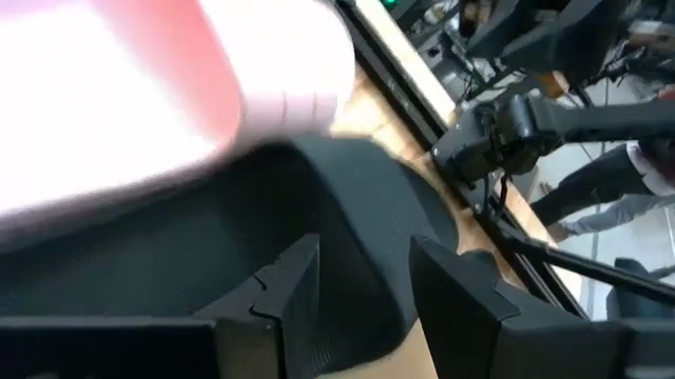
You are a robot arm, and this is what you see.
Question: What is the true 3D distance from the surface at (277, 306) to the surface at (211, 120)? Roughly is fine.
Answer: around 9 cm

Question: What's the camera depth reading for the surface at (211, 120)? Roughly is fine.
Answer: around 13 cm

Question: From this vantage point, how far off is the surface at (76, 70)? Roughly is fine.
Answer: around 12 cm

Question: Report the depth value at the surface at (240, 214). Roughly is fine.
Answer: around 14 cm

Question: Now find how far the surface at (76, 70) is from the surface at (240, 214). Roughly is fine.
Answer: around 8 cm

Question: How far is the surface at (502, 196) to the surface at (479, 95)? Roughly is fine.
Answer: around 241 cm

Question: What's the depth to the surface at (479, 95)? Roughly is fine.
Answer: around 267 cm

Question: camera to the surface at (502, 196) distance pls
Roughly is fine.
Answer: around 55 cm

